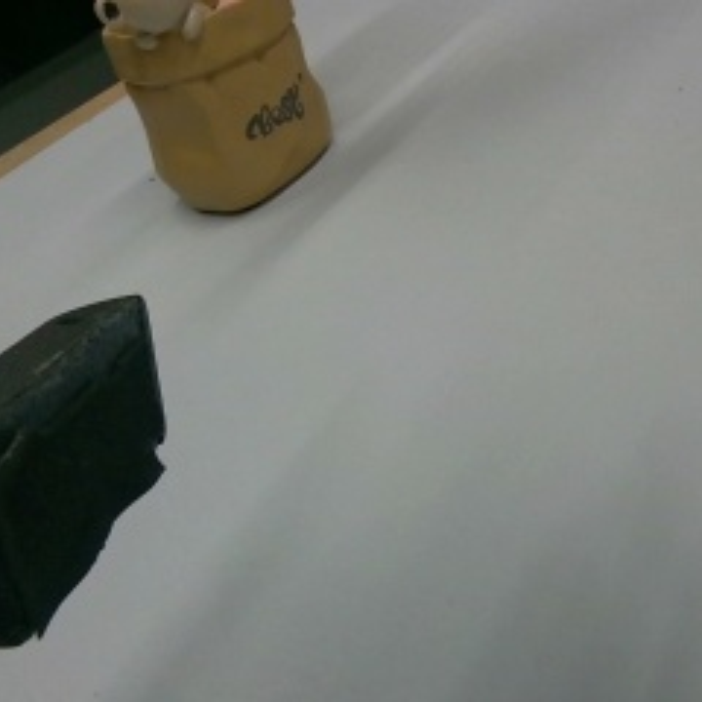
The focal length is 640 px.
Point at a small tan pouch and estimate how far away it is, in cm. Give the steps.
Pixel: (226, 95)
Endpoints: (146, 128), (309, 70)
Apparent size = √((309 - 146)² + (128 - 70)²) = 173 px
Actual size ≈ 7.4 cm
Distance from the camera = focal length · actual size / apparent size = 640 · 7.4 / 173 = 27.4 cm
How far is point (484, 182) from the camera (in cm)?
25.7
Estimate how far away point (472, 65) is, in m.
0.34
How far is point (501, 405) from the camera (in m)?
0.18
